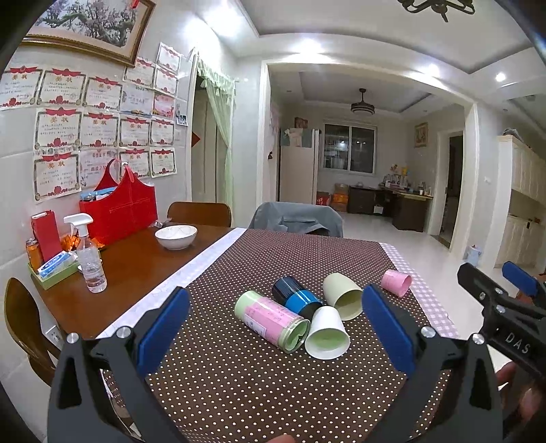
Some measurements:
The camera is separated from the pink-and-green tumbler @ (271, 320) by 33 centimetres.
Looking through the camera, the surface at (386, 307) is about 8 centimetres away.
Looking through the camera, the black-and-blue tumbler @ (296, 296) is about 39 centimetres away.
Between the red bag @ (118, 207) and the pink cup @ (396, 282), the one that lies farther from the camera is the red bag.
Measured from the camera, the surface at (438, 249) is 258 centimetres away.
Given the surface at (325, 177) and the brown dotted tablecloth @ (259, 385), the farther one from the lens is the surface at (325, 177).
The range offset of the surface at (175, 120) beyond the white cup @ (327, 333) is 101 centimetres.
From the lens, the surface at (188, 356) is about 29 centimetres away.
